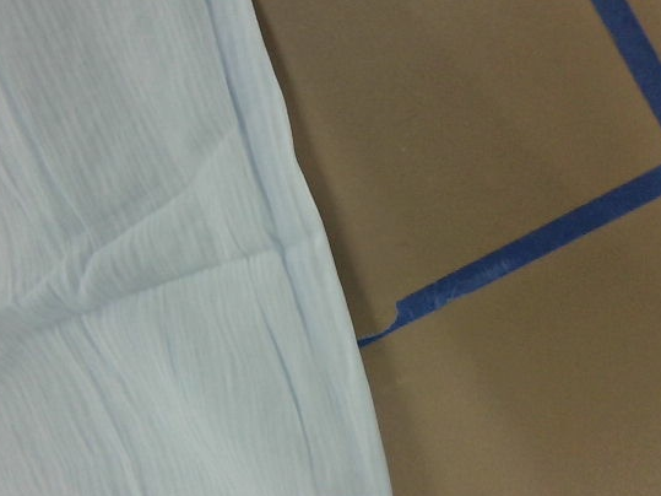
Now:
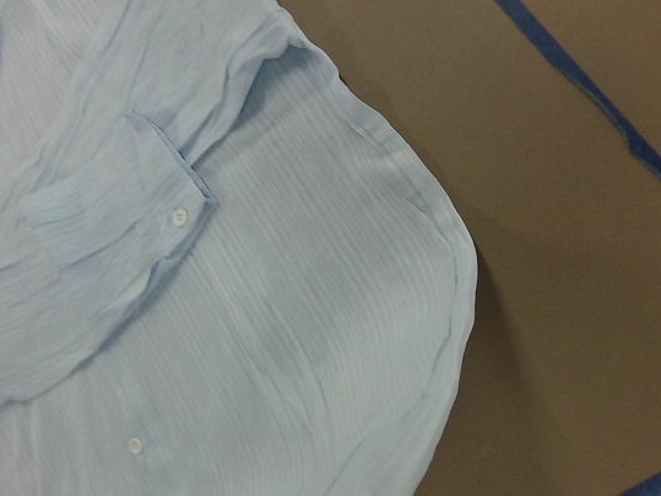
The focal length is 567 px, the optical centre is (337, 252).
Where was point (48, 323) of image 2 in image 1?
out of view
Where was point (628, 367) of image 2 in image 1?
[441, 134]
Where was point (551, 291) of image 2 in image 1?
[358, 23]
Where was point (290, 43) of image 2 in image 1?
out of view
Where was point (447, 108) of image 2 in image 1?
out of view
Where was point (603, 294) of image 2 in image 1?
[425, 30]
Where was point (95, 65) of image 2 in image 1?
out of view
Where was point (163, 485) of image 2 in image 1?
out of view
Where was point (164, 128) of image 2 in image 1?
out of view
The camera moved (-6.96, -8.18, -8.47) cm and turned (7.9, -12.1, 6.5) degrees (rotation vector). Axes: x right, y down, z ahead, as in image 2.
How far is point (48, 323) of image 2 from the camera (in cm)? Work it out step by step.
In image 1: out of view, so can't triangulate
Depth by eye: about 46.4 cm
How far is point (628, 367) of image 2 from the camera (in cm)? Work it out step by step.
In image 1: (441, 134)
Lens distortion: small
Corrected for the turn = (441, 134) rotated by (-7.9, 12.1, -6.5) degrees = (557, 191)
Disparity in y = 191 - 367 = -176 px
Pixels from centre = 191 - 252 = -61 px
Depth = (focal length * move down - pixels from centre * move ahead) / disparity = (567 * (-8.18) - (-61) * (-8.47)) / (-176) = (-4638.06 - 516.67) / (-176) = -5154.73 / (-176) = 29.3 cm
